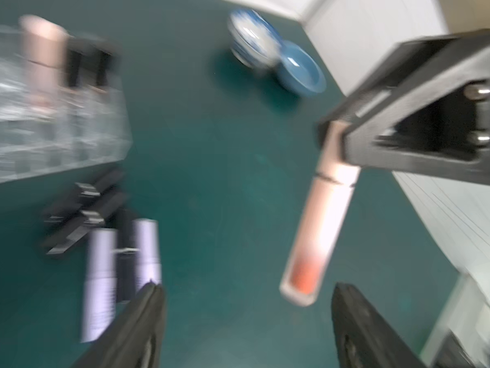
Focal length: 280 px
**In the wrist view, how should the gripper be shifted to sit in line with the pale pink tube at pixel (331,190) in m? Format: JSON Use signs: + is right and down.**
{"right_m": 0.040, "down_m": -0.008}

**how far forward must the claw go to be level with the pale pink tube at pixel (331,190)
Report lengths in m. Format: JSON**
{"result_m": 0.048}

